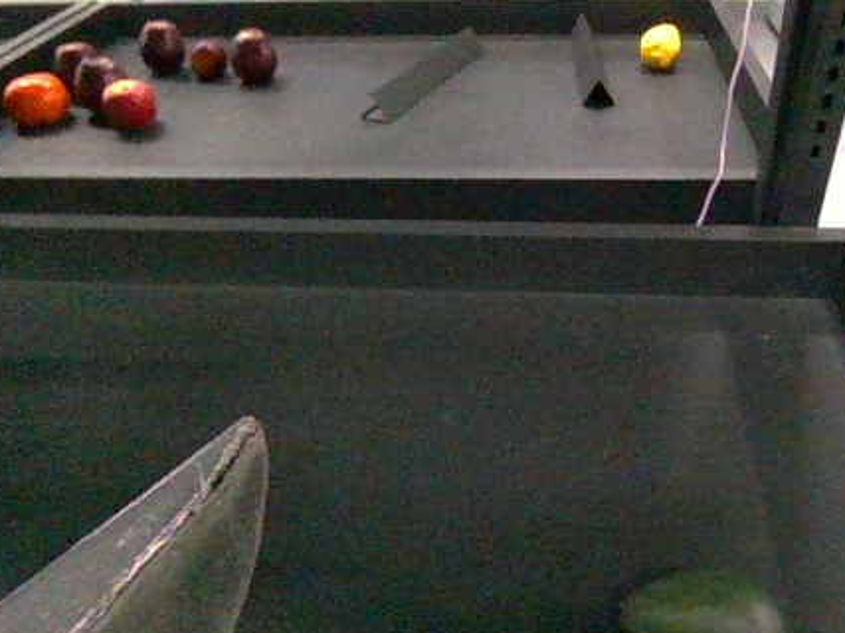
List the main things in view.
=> Dark trays, round fruit-like items, two dark angled pieces, a pale cord, a translucent gripper finger
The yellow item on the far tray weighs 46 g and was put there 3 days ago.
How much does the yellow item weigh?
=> 46 g
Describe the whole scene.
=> Two dark trays sit one beyond the other, with the near one mostly empty apart from a green rounded item at the bottom edge. The far one holds a group of red, orange and dark purple round items on the left, two dark angled pieces, and a yellow item on the right. A translucent pointed gripper finger reaches in from the lower left, and a thin pinkish cord hangs at the upper right.
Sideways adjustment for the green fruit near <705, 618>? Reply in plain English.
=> It's 10 cm to the right.
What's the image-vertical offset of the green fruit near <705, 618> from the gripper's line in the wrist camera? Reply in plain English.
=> 33 cm down relative to the gripper axis.
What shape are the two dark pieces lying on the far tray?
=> They are long and narrow with an angled, roughly triangular profile.
